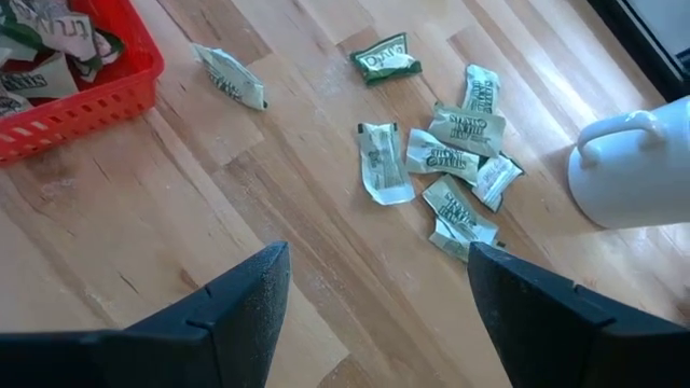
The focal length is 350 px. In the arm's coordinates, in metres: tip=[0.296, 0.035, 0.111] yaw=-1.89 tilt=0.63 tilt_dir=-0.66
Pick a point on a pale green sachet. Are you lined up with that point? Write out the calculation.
Pale green sachet: pixel (386, 181)
Where the gripper would land, going straight down: (320, 266)
Gap right in the picture ≈ 0.046 m
Gap up in the picture ≈ 0.059 m
Picture right, in the arm's axes = (cos(yaw), sin(yaw)) = (cos(-1.89), sin(-1.89)) = (-0.314, -0.949)
Picture up, in the arm's axes = (-sin(yaw), cos(yaw)) = (0.949, -0.314)
Move = gap right * picture right + gap up * picture up = 0.046 * (-0.314, -0.949) + 0.059 * (0.949, -0.314) = (0.042, -0.062) m
Target = tip + move = (0.296, 0.035) + (0.042, -0.062) = (0.338, -0.027) m
Length of the move = sqrt(0.042^2 + (-0.062)^2) = 0.075 m
Lined up (within 0.02 m)? 0.075 >= 0.02, so no
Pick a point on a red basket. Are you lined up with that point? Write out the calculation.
Red basket: pixel (111, 100)
Where the gripper would land, going straight down: (320, 266)
Gap right in the picture ≈ -0.117 m
Gap up in the picture ≈ 0.081 m
Picture right, in the arm's axes = (cos(yaw), sin(yaw)) = (cos(-1.89), sin(-1.89)) = (-0.314, -0.949)
Picture up, in the arm's axes = (-sin(yaw), cos(yaw)) = (0.949, -0.314)
Move = gap right * picture right + gap up * picture up = -0.117 * (-0.314, -0.949) + 0.081 * (0.949, -0.314) = (0.114, 0.086) m
Target = tip + move = (0.296, 0.035) + (0.114, 0.086) = (0.410, 0.121) m
Length of the move = sqrt(0.114^2 + 0.086^2) = 0.143 m
Lined up (within 0.02 m)? 0.143 >= 0.02, so no
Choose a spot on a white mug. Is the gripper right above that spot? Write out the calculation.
White mug: pixel (629, 168)
Where the gripper would land, going straight down: (320, 266)
Gap right in the picture ≈ 0.213 m
Gap up in the picture ≈ 0.068 m
Picture right, in the arm's axes = (cos(yaw), sin(yaw)) = (cos(-1.89), sin(-1.89)) = (-0.314, -0.949)
Picture up, in the arm's axes = (-sin(yaw), cos(yaw)) = (0.949, -0.314)
Move = gap right * picture right + gap up * picture up = 0.213 * (-0.314, -0.949) + 0.068 * (0.949, -0.314) = (-0.002, -0.223) m
Target = tip + move = (0.296, 0.035) + (-0.002, -0.223) = (0.294, -0.188) m
Length of the move = sqrt((-0.002)^2 + (-0.223)^2) = 0.223 m
Lined up (within 0.02 m)? 0.223 >= 0.02, so no
